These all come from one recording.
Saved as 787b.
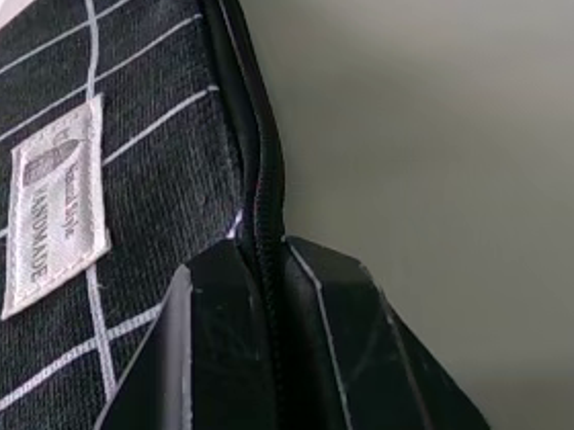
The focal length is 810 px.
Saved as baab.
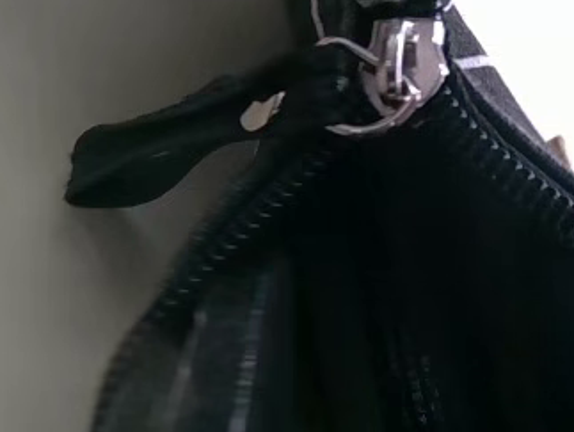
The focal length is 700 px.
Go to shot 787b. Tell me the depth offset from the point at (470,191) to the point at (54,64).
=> 6.3 centimetres
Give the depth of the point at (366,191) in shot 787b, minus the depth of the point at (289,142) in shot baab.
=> 5.2 centimetres
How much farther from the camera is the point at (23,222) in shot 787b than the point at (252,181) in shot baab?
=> 7.0 centimetres
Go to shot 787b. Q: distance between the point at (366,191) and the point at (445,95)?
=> 2.1 centimetres
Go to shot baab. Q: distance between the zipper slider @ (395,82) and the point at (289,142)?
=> 1.4 centimetres
